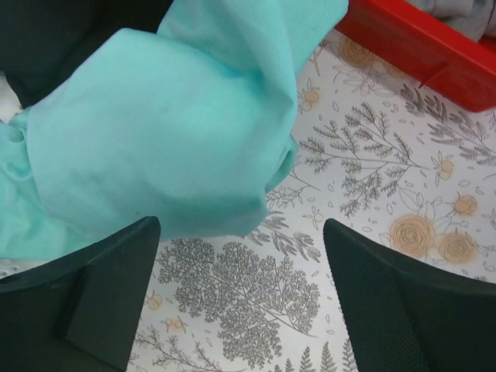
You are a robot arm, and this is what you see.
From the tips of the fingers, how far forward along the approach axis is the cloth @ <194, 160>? approximately 3 cm
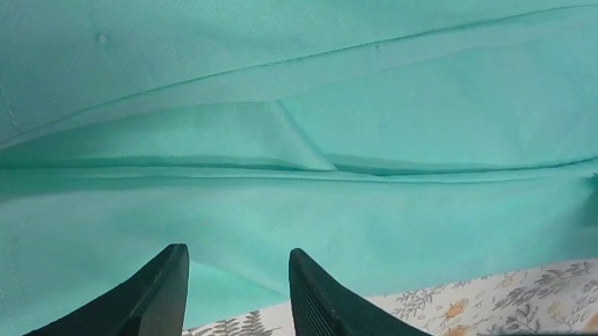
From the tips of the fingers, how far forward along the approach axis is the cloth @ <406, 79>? approximately 10 cm
